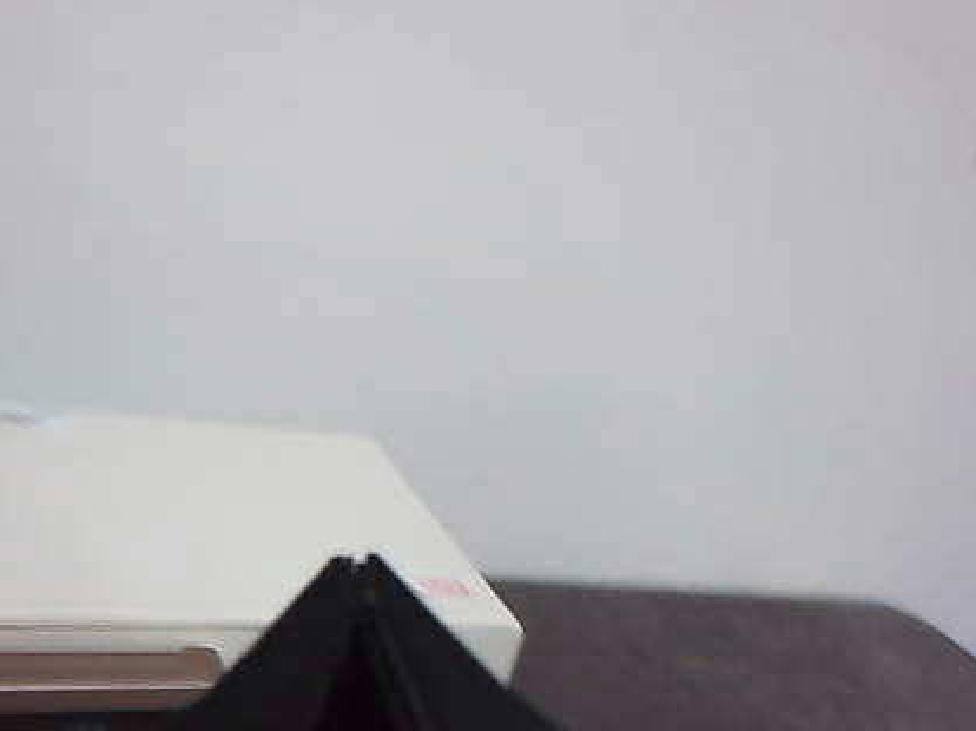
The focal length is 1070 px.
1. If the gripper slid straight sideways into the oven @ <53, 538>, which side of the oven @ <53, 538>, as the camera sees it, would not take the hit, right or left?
Left.
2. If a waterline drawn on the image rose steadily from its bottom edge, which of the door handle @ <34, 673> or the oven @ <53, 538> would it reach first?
The door handle.
